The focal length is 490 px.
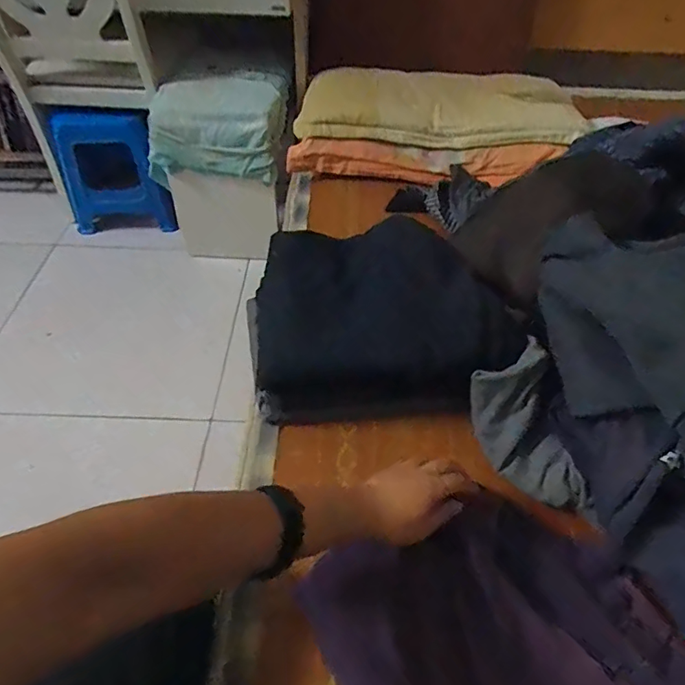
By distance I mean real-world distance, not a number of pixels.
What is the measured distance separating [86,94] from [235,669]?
155.3 cm

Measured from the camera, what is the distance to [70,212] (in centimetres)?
189.6

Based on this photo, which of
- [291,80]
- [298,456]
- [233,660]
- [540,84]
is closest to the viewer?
[233,660]

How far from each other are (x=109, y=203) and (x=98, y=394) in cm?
60.5

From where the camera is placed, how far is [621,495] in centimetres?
57.4

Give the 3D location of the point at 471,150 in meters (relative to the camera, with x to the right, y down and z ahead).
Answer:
(0.314, -0.467, 1.197)

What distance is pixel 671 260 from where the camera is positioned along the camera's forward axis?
0.609m

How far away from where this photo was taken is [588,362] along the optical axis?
628 mm

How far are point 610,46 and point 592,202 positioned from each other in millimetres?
1023

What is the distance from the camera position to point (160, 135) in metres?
1.251

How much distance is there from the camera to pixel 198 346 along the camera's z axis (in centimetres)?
148.9

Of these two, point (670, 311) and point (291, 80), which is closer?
point (670, 311)

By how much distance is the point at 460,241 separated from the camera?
3.092ft

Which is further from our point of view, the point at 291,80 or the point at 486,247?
the point at 291,80

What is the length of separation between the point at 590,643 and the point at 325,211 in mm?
924

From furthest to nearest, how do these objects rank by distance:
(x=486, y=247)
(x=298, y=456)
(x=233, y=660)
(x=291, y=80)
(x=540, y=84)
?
(x=291, y=80), (x=540, y=84), (x=486, y=247), (x=298, y=456), (x=233, y=660)

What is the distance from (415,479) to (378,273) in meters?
0.331

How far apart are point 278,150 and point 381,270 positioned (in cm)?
64.2

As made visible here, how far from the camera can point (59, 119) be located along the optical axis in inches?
56.26

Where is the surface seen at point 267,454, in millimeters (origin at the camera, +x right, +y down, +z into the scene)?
(-113, 168, 738)

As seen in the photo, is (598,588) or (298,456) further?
(298,456)

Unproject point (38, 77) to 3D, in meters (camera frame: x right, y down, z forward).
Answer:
(-0.819, -0.715, 1.326)

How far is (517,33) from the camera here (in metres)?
1.463
